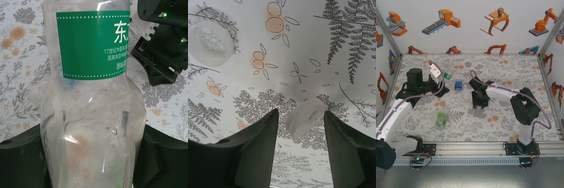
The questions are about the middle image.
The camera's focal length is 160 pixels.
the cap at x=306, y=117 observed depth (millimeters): 146
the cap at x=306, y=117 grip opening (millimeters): 26
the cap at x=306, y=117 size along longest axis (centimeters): 4.4
